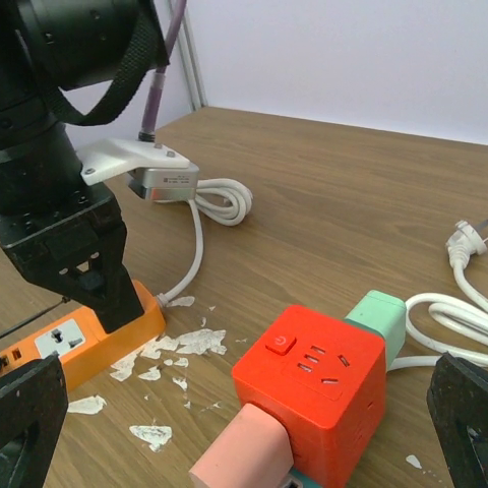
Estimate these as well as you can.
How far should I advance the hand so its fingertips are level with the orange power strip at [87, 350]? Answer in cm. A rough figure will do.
17 cm.
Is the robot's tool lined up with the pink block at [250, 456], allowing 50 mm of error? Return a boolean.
False
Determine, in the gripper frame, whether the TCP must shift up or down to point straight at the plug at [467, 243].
Down.
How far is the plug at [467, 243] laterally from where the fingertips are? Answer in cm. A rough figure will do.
Right 19 cm.
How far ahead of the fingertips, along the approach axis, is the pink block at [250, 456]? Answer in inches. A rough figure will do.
2 in.
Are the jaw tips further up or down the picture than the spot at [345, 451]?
Up.
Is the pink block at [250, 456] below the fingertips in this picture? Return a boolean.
True.
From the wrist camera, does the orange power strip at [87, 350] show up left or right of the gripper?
Left.
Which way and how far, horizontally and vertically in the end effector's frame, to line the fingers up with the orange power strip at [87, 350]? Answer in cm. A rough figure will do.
Left 13 cm, down 14 cm.
